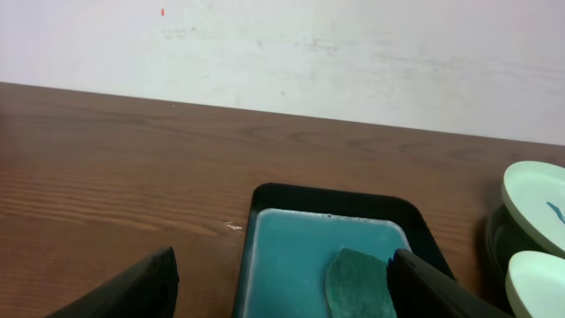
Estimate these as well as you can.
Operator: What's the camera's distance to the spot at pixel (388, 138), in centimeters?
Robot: That's 57.1 centimeters.
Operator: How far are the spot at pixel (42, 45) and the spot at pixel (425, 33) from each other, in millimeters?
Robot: Around 704 millimeters, point to point.
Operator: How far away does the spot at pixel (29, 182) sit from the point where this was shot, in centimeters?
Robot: The depth is 35.0 centimeters.
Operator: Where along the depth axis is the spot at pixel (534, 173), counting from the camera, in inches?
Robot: It's about 16.9 inches away.
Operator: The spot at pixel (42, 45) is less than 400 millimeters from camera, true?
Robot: No
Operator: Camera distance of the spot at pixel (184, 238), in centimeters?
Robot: Maybe 30.5 centimeters.
